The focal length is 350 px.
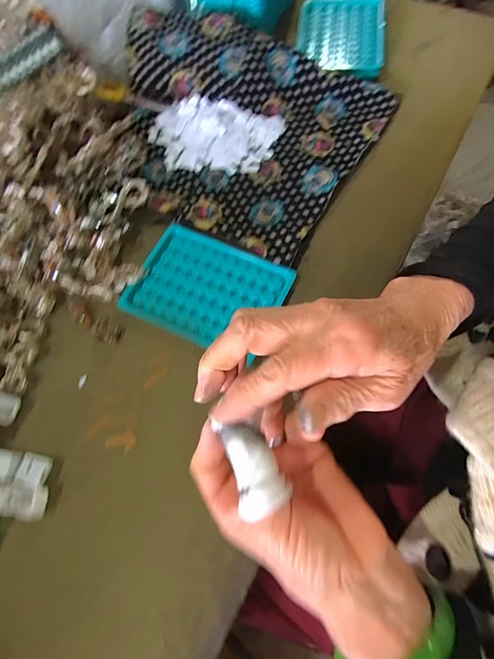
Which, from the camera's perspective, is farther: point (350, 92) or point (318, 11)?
point (318, 11)

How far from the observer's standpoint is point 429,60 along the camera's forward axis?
1.393 feet

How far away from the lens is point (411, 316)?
208 millimetres

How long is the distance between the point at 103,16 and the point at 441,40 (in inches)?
15.85

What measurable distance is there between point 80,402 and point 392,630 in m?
0.253

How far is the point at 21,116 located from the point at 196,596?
42.1cm

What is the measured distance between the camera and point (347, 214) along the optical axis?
32.9 cm

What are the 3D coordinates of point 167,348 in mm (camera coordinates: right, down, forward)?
(-68, 16, 301)

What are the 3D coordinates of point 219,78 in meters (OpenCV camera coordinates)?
(-0.029, -0.266, 0.377)

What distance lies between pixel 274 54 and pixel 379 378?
37.4 centimetres

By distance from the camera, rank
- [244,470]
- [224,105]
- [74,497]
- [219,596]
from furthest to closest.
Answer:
[224,105], [74,497], [219,596], [244,470]

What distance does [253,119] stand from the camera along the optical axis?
1.247 ft

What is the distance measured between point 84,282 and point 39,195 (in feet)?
0.303

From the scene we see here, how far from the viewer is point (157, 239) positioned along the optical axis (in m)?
0.347

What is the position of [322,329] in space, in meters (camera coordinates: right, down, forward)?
(0.040, 0.000, 0.186)

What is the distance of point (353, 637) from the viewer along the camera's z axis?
0.586ft

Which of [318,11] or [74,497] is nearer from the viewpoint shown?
[74,497]

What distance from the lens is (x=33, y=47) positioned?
341 millimetres

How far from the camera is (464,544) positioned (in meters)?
0.237

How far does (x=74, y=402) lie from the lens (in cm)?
28.9

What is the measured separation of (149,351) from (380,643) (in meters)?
0.239

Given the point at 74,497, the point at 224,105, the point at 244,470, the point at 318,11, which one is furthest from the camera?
the point at 318,11

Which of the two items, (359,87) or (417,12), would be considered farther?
(417,12)
